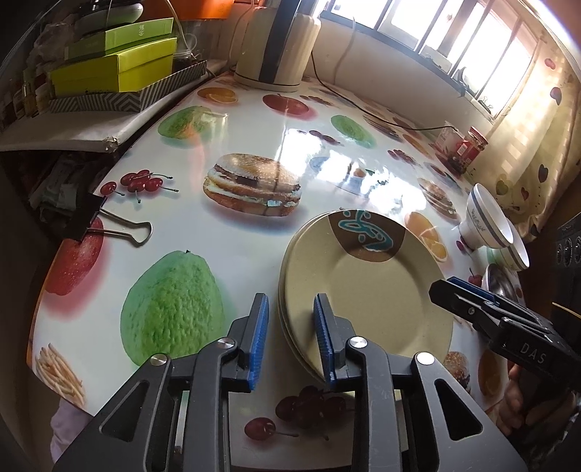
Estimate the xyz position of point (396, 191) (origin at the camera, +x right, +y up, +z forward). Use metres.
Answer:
(0.146, 0.072, 0.275)

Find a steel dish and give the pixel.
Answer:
[498,286]

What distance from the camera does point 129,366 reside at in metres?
0.10

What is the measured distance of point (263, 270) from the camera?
0.536 ft

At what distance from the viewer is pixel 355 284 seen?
0.15m

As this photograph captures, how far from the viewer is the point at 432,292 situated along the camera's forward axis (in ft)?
0.46

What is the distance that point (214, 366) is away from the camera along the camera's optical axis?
0.06 metres

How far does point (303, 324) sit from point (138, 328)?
0.354 ft

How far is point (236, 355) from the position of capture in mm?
74

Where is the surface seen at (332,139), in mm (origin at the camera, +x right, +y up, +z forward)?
(63, 153, 299)

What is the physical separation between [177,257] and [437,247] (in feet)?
0.94

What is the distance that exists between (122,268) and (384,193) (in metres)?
0.29

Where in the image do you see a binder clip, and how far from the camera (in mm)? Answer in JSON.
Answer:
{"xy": [108, 225], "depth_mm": 143}

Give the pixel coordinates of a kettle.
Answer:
[275, 39]

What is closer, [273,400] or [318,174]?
[273,400]

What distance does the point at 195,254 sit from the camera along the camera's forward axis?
0.509ft

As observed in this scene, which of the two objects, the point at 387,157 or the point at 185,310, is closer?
the point at 185,310

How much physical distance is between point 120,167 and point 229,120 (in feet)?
0.50

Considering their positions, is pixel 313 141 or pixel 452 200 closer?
pixel 313 141

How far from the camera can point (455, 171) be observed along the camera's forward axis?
0.45 metres
